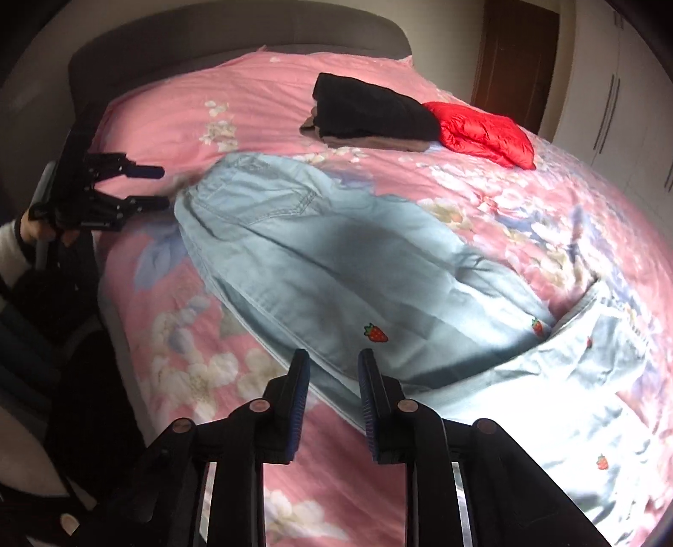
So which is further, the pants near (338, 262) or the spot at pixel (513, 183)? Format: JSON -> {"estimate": "spot at pixel (513, 183)"}
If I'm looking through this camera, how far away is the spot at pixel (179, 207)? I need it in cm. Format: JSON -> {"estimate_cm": 26.2}
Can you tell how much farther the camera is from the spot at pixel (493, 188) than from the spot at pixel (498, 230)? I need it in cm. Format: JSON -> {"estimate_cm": 7.7}
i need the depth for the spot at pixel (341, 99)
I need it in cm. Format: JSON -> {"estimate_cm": 42.4}
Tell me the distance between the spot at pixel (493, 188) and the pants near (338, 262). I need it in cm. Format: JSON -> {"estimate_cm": 33.2}
